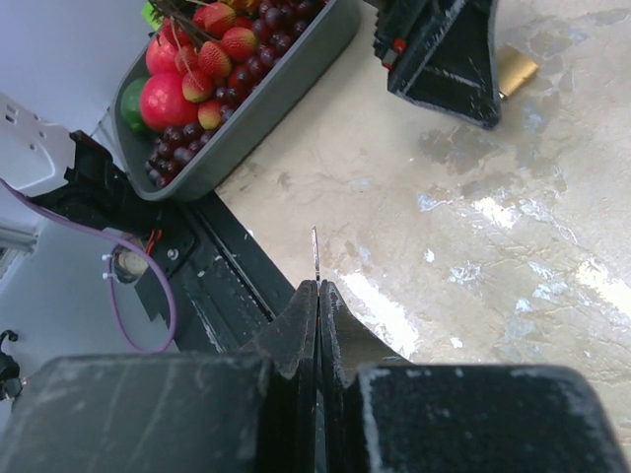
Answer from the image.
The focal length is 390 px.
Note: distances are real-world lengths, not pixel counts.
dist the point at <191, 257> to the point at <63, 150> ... 17 centimetres
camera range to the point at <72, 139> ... 39 centimetres
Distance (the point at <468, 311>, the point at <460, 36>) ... 19 centimetres
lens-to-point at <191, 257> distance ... 46 centimetres
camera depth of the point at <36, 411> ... 3 centimetres
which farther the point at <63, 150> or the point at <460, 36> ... the point at <63, 150>
